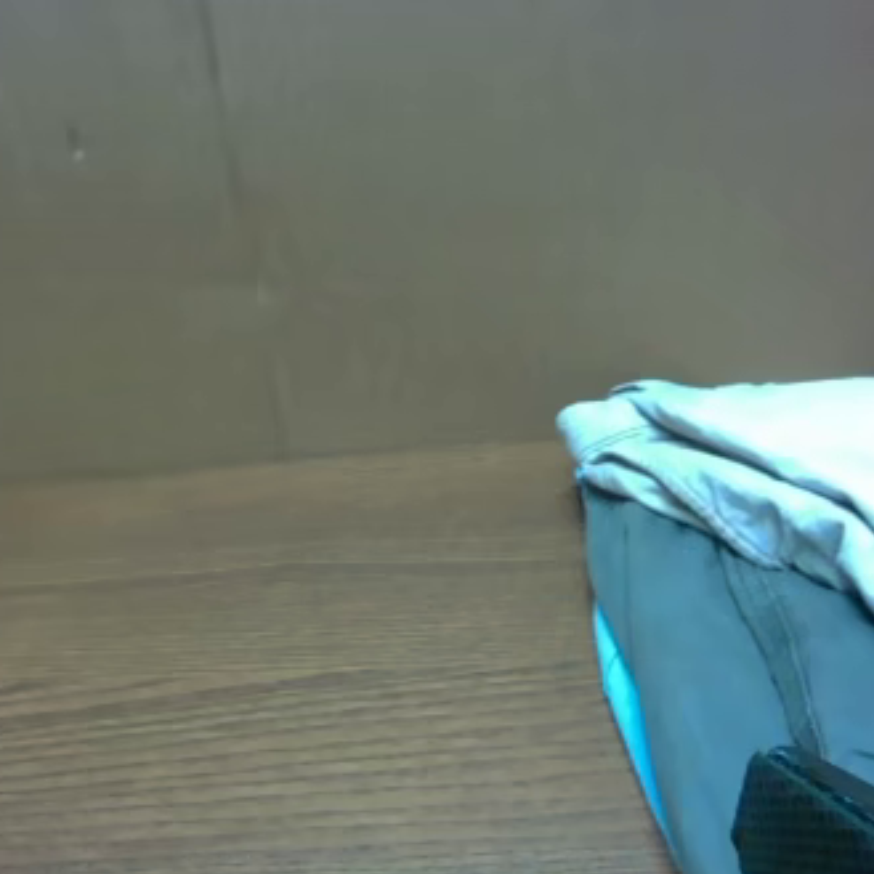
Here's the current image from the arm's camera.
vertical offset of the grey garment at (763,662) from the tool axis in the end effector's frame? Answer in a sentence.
The up/down offset of the grey garment at (763,662) from the tool axis, in the end effector's frame, is 116mm down.
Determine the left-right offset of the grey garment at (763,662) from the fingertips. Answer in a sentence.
I need to move sideways to line up with the grey garment, and the move is 151mm to the right.
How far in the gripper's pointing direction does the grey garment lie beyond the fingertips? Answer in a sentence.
The axial distance from the jaws to the grey garment is 178mm.
